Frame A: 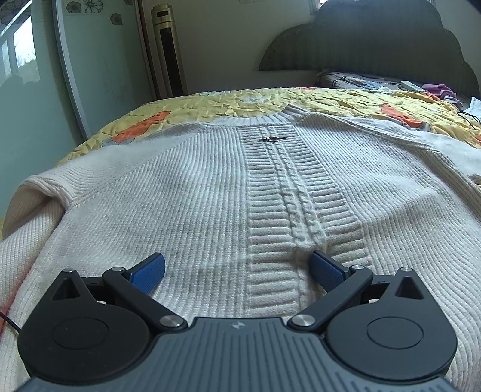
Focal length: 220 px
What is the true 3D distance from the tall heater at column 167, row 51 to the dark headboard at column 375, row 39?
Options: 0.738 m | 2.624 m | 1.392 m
1.392 m
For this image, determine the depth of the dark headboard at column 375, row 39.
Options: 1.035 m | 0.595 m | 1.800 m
1.035 m
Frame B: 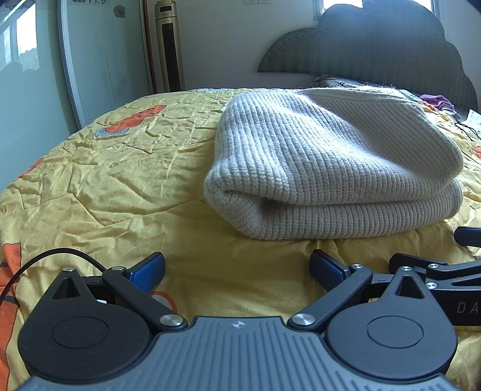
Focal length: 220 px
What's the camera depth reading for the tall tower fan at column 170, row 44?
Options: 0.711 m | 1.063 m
1.063 m
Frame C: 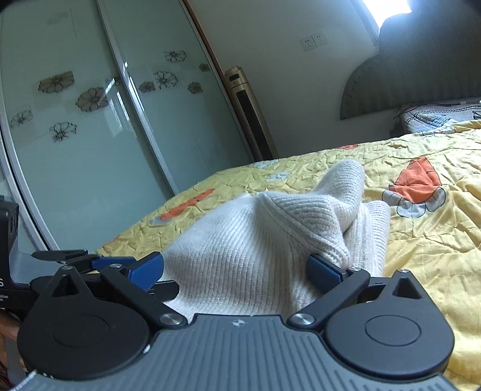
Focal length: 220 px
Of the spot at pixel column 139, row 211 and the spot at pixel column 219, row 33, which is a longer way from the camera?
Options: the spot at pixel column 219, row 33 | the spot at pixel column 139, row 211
the spot at pixel column 219, row 33
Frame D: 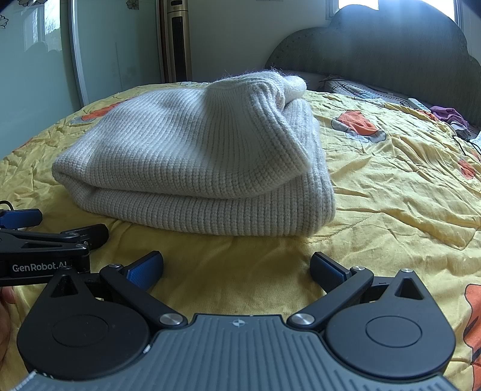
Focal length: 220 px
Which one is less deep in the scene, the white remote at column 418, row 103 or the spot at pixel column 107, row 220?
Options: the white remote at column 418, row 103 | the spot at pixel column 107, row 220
the spot at pixel column 107, row 220
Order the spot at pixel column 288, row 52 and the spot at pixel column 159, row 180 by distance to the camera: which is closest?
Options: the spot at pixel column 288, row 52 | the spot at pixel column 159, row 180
the spot at pixel column 159, row 180
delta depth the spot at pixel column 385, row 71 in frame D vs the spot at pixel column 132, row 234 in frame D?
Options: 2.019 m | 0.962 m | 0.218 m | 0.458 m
0.962 m
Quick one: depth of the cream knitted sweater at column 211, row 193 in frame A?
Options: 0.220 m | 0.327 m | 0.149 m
0.220 m
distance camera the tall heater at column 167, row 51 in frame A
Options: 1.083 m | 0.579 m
1.083 m
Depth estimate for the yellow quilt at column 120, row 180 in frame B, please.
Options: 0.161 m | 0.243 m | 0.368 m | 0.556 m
0.243 m
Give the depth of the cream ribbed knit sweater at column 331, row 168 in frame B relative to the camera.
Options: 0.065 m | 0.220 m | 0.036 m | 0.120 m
0.120 m
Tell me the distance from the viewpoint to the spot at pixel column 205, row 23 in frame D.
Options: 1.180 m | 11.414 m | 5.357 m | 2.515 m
1.180 m
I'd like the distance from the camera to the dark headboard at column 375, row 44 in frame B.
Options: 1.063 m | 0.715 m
1.063 m
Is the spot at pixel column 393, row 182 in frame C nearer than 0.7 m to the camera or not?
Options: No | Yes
Yes
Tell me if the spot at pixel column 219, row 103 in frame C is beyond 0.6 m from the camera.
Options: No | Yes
Yes
